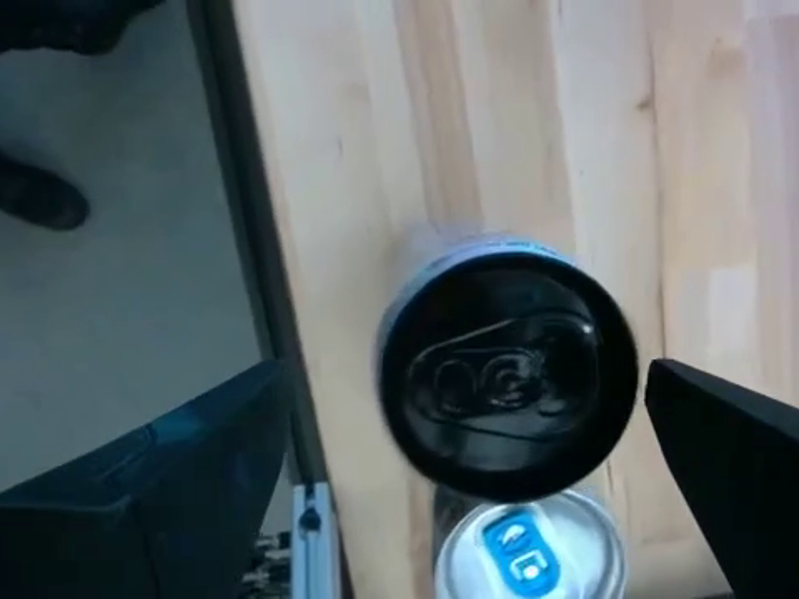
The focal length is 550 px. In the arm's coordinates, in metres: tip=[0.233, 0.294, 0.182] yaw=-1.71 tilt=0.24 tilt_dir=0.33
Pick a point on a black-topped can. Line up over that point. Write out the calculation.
Black-topped can: pixel (510, 375)
Spot straight below the gripper: (485, 383)
Error right in the picture ≈ 0.006 m
Error up in the picture ≈ 0.002 m
Picture right, in the arm's axes = (cos(yaw), sin(yaw)) = (cos(-1.71), sin(-1.71)) = (-0.139, -0.990)
Picture up, in the arm's axes = (-sin(yaw), cos(yaw)) = (0.990, -0.139)
Move = error right * picture right + error up * picture up = 0.006 * (-0.139, -0.990) + 0.002 * (0.990, -0.139) = (0.001, -0.006) m
New position = tip + move = (0.233, 0.294) + (0.001, -0.006) = (0.234, 0.288) m
Distance to move = sqrt(0.001^2 + (-0.006)^2) = 0.006 m
Lined up already (within 0.02 m)? 0.006 < 0.02, so yes
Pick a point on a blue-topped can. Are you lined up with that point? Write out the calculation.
Blue-topped can: pixel (526, 558)
Spot straight below the gripper: (485, 383)
Error right in the picture ≈ 0.012 m
Error up in the picture ≈ -0.054 m
Picture right, in the arm's axes = (cos(yaw), sin(yaw)) = (cos(-1.71), sin(-1.71)) = (-0.139, -0.990)
Picture up, in the arm's axes = (-sin(yaw), cos(yaw)) = (0.990, -0.139)
Move = error right * picture right + error up * picture up = 0.012 * (-0.139, -0.990) + (-0.054) * (0.990, -0.139) = (-0.055, -0.004) m
New position = tip + move = (0.233, 0.294) + (-0.055, -0.004) = (0.178, 0.290) m
Distance to move = sqrt((-0.055)^2 + (-0.004)^2) = 0.055 m
Lined up (within 0.02 m)? 0.055 >= 0.02, so no
